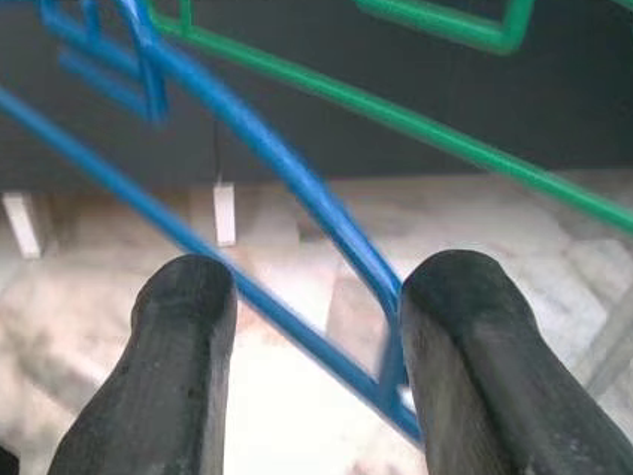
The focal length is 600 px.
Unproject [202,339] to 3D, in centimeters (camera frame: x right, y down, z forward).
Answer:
(-1.4, 1.3, 7.4)

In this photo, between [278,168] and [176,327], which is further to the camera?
[278,168]

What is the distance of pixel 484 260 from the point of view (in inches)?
3.83

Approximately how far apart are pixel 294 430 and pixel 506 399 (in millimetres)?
867

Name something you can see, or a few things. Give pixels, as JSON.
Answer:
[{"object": "green hanger", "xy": [447, 23]}, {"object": "blue hanger", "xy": [244, 160]}]

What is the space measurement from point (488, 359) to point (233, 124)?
0.089 metres

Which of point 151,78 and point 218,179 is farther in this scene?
point 218,179

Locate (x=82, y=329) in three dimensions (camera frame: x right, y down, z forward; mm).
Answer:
(-399, 157, 1000)

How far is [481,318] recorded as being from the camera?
79 mm

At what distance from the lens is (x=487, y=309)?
0.267 feet

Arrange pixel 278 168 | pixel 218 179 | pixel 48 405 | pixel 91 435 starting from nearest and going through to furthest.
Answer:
pixel 91 435 < pixel 278 168 < pixel 48 405 < pixel 218 179

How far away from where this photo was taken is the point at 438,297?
8.8 cm

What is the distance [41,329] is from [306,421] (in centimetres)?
48.1

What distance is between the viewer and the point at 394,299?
0.117 m

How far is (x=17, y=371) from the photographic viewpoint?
36.48 inches

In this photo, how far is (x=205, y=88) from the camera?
148mm

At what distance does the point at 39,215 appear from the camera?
44.10 inches

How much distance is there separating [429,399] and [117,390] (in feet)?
0.150
